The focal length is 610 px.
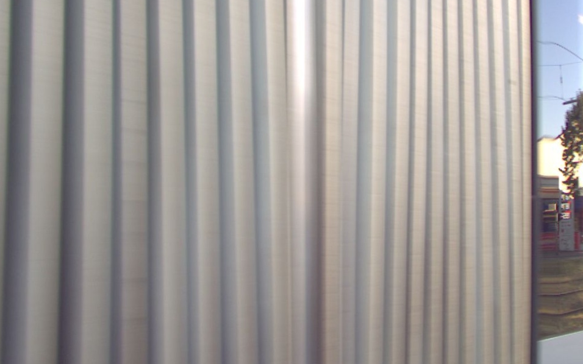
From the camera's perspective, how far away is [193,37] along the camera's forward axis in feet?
3.79

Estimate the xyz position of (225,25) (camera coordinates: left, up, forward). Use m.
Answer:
(0.13, 0.30, 1.22)

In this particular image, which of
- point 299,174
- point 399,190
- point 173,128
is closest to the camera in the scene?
point 173,128

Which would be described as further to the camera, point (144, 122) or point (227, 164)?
point (227, 164)

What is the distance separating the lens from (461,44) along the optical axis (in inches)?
64.1

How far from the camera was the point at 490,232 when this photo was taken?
12.0 feet

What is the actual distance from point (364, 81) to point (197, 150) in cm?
46

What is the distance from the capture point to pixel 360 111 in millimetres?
1454

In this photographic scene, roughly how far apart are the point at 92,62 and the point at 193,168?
0.25 m

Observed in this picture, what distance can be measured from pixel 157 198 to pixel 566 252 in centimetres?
221

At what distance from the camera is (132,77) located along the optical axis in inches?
41.9

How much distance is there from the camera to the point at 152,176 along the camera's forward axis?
1045mm

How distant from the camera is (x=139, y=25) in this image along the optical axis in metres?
1.13

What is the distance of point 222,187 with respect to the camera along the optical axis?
3.83 ft

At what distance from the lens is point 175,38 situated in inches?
45.7

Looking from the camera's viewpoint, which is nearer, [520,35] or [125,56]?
[125,56]

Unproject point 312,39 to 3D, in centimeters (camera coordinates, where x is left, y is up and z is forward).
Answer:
(-4, 28, 127)

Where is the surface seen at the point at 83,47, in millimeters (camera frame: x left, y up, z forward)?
(350, 219, 1053)

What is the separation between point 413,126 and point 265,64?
483mm

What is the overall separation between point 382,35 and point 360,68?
166 mm

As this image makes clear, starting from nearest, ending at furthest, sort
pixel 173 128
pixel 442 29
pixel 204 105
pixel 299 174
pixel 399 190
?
pixel 173 128 < pixel 204 105 < pixel 299 174 < pixel 399 190 < pixel 442 29

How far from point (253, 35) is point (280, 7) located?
75 millimetres

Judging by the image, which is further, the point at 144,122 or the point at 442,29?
the point at 442,29
